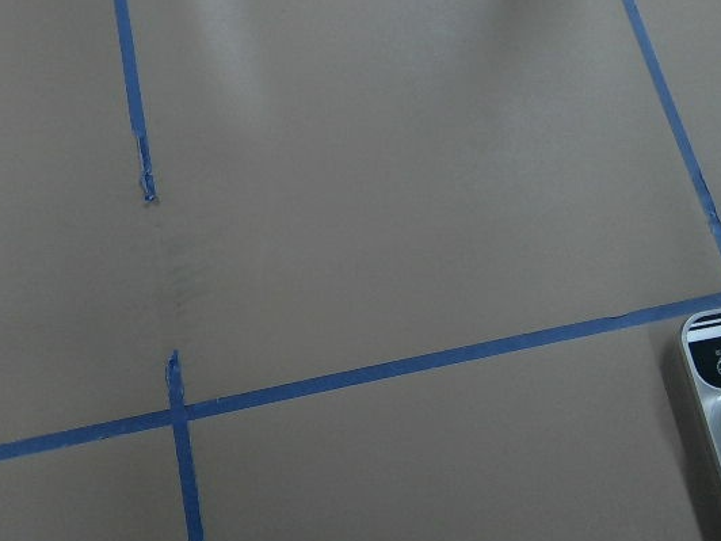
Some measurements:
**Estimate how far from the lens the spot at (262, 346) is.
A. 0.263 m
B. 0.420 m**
B

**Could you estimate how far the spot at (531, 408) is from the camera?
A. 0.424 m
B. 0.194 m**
A

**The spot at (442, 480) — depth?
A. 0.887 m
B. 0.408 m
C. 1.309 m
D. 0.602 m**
B

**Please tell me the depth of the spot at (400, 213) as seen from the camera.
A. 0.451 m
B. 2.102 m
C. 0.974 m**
A

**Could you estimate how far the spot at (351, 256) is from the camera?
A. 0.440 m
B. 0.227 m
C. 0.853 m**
A

